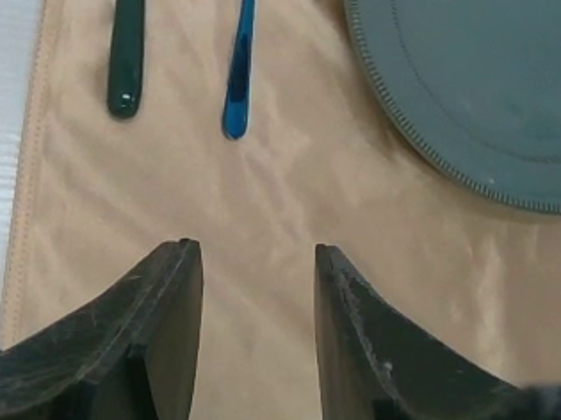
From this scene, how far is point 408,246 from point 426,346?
258 millimetres

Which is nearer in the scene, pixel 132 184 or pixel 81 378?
pixel 81 378

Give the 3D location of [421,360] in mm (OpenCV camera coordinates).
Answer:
(17, 18, 84)

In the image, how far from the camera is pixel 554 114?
37.0cm

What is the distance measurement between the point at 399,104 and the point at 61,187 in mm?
161

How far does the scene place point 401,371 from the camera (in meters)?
0.080

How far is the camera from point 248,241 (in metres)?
0.320

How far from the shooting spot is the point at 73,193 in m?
0.297

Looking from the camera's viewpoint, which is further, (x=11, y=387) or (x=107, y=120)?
(x=107, y=120)

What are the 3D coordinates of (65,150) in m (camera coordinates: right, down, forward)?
(-0.093, -0.026, 0.298)

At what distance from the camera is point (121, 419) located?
79 millimetres

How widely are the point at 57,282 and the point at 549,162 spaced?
249 millimetres

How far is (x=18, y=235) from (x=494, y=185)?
0.223m

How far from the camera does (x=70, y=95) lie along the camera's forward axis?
30.1 centimetres

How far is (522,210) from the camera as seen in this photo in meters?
0.365

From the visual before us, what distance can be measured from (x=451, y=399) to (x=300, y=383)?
0.257 m

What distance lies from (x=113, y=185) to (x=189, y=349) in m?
0.183

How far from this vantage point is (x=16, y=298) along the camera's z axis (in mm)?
286

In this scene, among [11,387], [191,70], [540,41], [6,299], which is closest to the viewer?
[11,387]

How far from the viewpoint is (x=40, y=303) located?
289mm

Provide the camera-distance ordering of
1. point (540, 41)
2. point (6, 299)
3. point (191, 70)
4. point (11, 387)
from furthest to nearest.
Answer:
1. point (540, 41)
2. point (191, 70)
3. point (6, 299)
4. point (11, 387)

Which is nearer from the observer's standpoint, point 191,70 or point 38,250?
point 38,250

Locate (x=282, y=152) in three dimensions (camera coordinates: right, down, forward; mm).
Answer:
(1, -27, 328)
